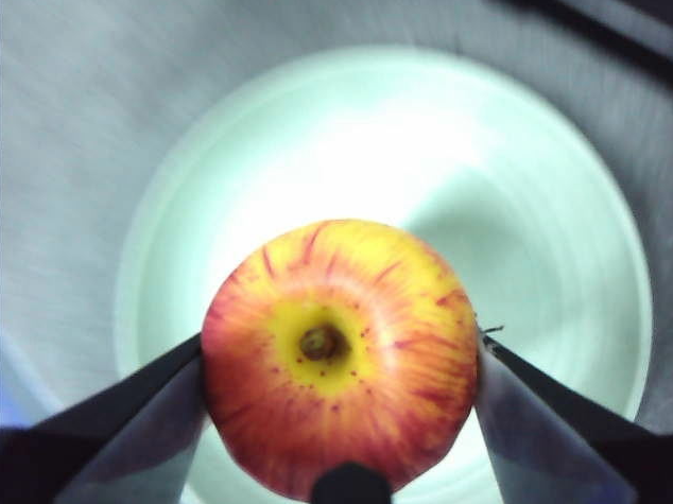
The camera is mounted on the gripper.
camera to the point at (96, 264) distance pls
Options: 18cm | 25cm
25cm
How far from the point at (96, 264) is the point at (344, 242)?
Options: 10cm | 19cm
19cm
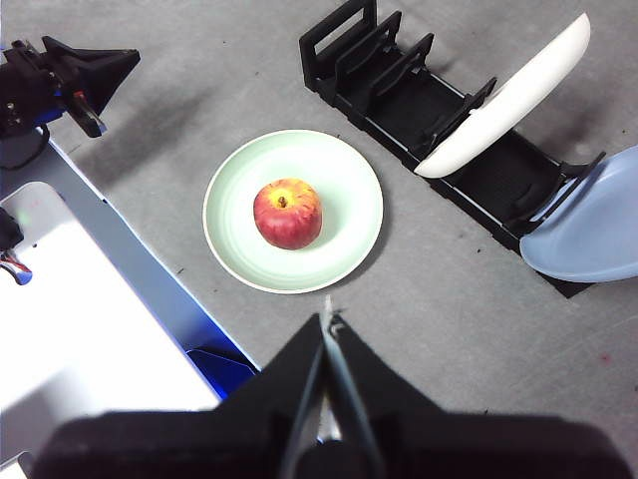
camera to the point at (341, 22) distance pls
Options: 53cm | 120cm | 80cm | 180cm
53cm
How far from the point at (264, 233) is the point at (87, 64)?
Options: 23cm | 41cm
23cm
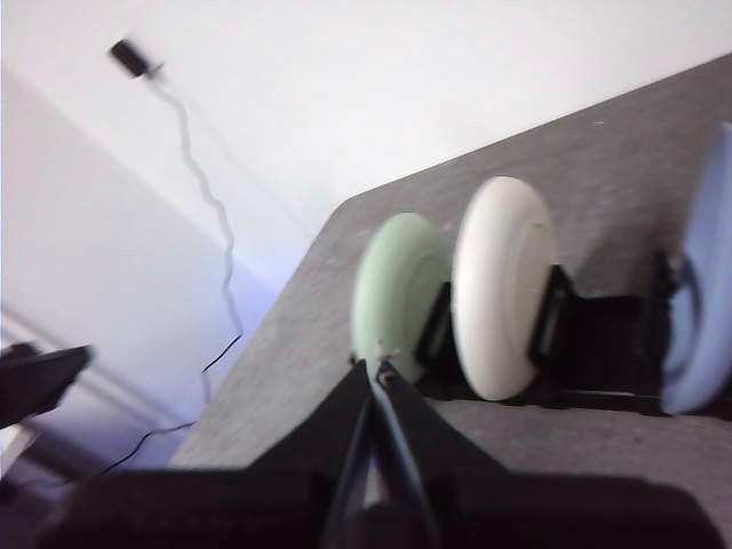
camera to the point at (63, 118) distance pls
Options: 239cm | 132cm | 73cm | 431cm
132cm
How far from the point at (73, 253) is the point at (205, 363)?
Options: 31cm | 46cm
46cm
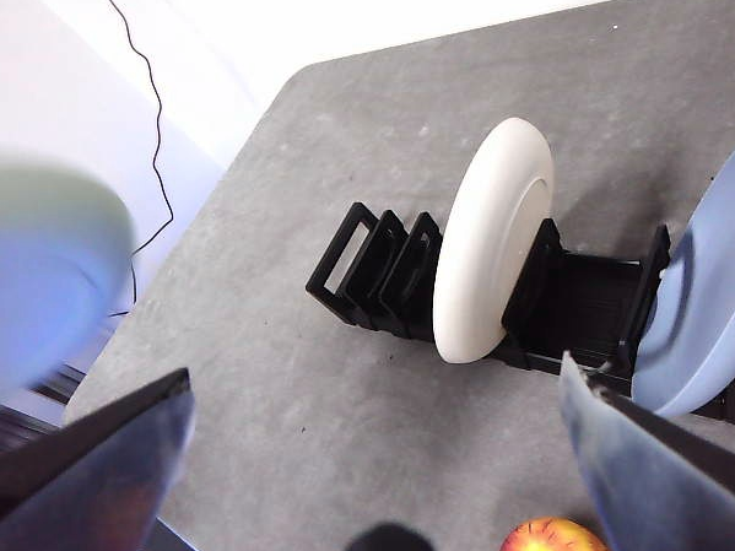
camera to the point at (673, 308) distance pls
Options: 43cm | 14cm | 8cm | 24cm
43cm
How far from the point at (85, 149) is the point at (460, 329)?
Options: 120cm | 189cm | 469cm | 298cm
120cm
